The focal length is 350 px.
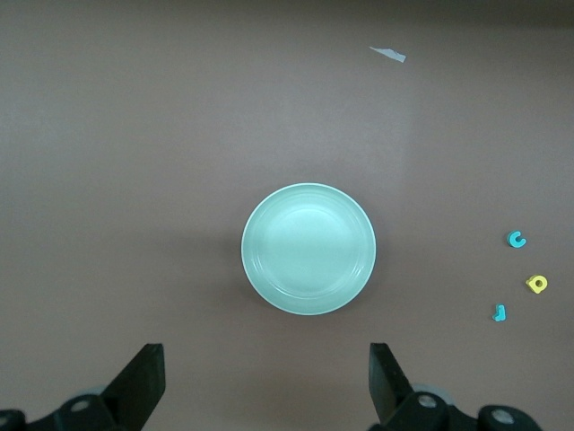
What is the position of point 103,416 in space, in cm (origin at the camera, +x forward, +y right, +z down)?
(9.8, -5.3, 5.6)

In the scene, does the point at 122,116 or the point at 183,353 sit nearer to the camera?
the point at 122,116

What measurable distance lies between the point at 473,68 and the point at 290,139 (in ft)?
0.947

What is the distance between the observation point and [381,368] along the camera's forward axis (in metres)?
0.128

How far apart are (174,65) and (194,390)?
51.1cm

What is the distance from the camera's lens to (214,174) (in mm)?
530

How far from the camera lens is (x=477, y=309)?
54.3 centimetres

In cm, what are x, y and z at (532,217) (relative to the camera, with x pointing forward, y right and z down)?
(52.7, 37.1, -0.3)

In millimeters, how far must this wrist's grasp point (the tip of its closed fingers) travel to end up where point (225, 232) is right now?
387

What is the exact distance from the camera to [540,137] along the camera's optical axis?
51.4cm

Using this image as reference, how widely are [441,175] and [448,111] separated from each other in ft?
0.309

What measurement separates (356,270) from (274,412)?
274mm

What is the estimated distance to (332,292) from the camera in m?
0.533

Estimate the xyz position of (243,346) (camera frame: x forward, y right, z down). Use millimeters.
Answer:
(557, -74, 203)

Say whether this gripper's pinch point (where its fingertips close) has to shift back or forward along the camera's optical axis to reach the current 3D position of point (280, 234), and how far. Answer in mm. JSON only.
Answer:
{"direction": "forward", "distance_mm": 367}

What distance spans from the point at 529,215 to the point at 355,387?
38.2 centimetres

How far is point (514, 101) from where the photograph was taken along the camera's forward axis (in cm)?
50.9

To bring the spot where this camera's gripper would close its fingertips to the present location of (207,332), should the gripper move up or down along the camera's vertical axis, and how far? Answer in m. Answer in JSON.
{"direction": "down", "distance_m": 0.119}

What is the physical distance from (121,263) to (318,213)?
321mm

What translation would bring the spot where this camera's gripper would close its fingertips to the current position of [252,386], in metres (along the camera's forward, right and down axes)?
(0.400, -0.050, 0.210)

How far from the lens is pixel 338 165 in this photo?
20.67 inches

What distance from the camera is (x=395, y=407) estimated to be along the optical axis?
0.114 m

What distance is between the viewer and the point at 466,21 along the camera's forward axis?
1.636 feet
